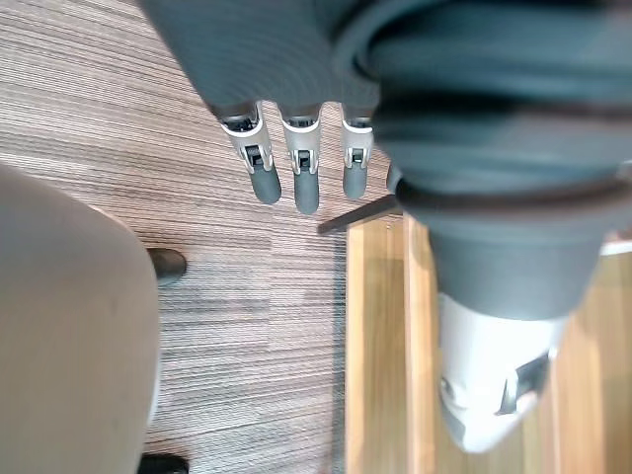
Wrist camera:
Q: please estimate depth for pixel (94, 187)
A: 44.6 centimetres
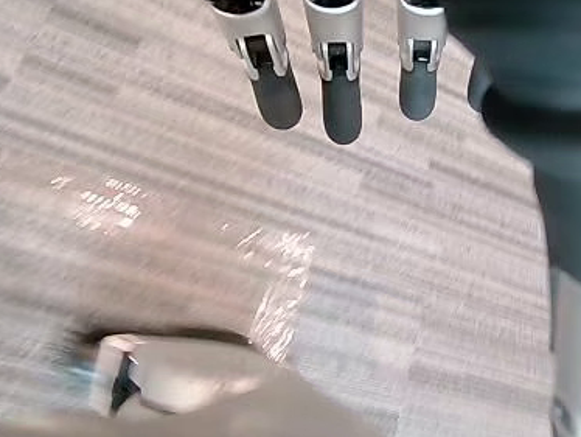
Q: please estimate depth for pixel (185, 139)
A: 55.3 centimetres
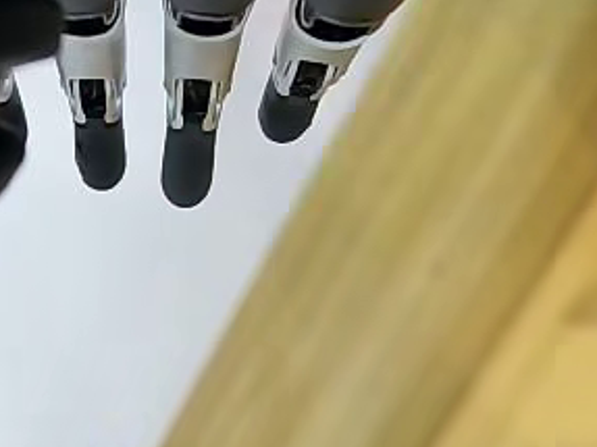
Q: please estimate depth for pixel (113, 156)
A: 15.5 centimetres
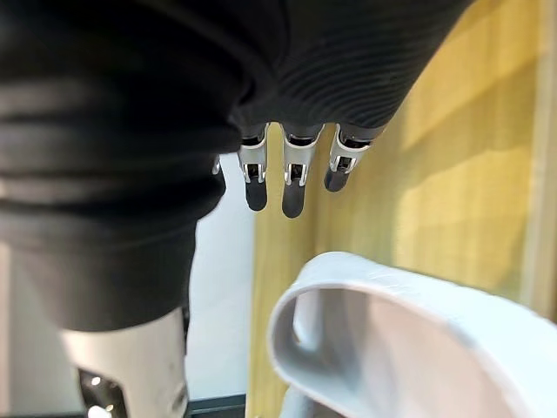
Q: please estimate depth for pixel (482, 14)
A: 9.5 centimetres
